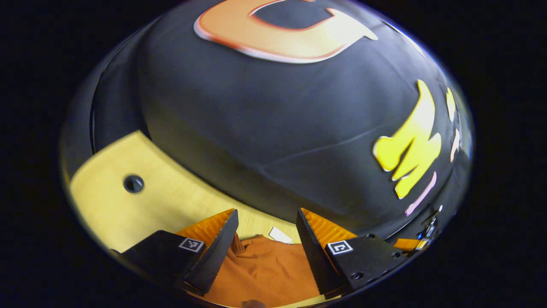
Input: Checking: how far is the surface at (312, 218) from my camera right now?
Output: 11.1 centimetres.
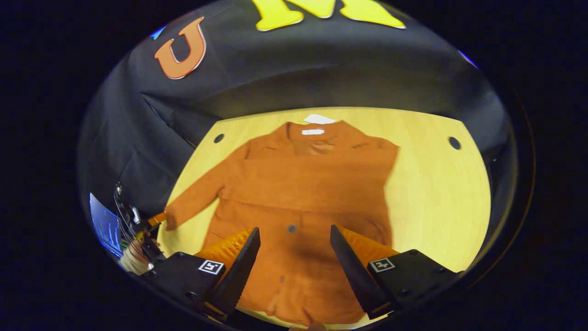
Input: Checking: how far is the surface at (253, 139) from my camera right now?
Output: 47.7 centimetres.
